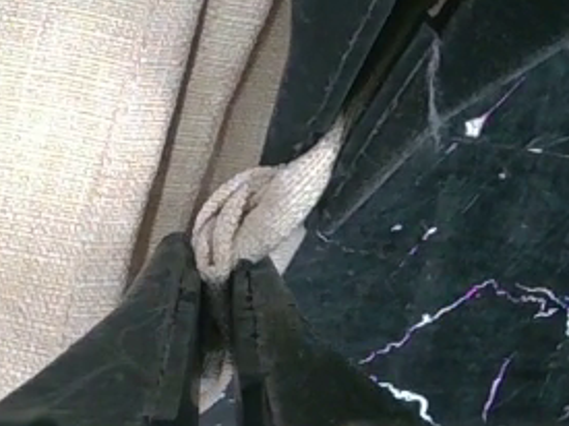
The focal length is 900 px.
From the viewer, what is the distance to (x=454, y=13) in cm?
10.2

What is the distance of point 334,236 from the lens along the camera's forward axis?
19.6cm

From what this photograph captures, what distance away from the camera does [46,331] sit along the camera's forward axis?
160mm

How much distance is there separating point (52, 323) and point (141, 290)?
0.163 feet

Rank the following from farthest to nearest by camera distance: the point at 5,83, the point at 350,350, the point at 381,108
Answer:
the point at 350,350
the point at 5,83
the point at 381,108

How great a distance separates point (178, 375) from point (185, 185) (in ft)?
0.259

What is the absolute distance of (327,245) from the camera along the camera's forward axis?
0.195 m

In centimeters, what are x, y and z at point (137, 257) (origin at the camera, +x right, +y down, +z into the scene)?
(-2.7, 0.8, 16.6)

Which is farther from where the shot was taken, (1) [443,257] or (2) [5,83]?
(1) [443,257]

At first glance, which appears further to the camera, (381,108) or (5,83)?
(5,83)

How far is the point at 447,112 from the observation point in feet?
0.377

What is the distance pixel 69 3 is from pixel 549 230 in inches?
4.93

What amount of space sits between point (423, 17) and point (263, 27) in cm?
6.0

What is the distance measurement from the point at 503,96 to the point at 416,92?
0.297 ft

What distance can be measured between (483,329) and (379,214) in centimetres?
4.3

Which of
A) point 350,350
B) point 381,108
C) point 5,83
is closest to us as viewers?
point 381,108

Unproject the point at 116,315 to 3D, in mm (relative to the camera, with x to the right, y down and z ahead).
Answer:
(-20, 12, 109)

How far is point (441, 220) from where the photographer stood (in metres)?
0.204

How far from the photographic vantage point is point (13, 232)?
15.5 centimetres

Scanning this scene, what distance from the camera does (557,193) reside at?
21.3 cm

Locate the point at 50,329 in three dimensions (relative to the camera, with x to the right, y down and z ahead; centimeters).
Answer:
(-4.2, 2.1, 16.0)

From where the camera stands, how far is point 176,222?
167mm
